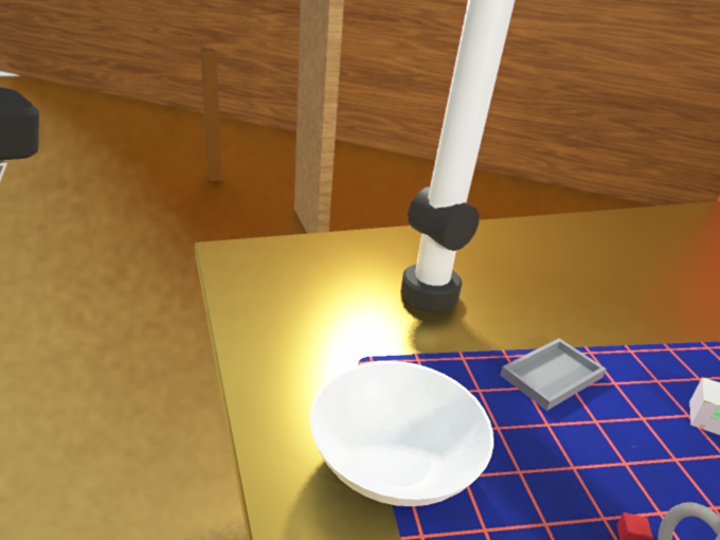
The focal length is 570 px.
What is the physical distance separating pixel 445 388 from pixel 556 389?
16.4 centimetres

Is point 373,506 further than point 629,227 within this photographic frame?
No

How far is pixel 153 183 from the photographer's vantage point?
8.715ft

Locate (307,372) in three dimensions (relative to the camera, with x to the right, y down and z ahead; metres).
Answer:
(-0.062, 0.121, 0.674)

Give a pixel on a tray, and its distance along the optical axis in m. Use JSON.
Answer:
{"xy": [552, 373], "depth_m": 0.708}

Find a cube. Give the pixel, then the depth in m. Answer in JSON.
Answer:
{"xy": [634, 532], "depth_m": 0.502}

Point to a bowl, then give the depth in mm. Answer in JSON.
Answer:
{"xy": [401, 432], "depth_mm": 600}

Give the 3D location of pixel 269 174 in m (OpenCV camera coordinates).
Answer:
(-0.460, -0.486, 2.878)

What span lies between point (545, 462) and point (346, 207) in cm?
210.0

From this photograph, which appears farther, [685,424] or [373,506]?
[685,424]

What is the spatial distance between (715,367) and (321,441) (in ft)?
1.79

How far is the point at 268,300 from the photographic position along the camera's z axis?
79.6 cm

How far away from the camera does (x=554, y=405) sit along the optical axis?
660 mm

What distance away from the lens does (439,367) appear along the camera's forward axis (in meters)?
0.70

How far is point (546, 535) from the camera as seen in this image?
1.691 feet

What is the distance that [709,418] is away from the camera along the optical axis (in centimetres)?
64.1

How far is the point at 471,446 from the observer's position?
0.56 meters

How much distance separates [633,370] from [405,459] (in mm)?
350

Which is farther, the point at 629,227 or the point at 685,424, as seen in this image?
the point at 629,227

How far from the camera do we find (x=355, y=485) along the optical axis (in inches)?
19.02
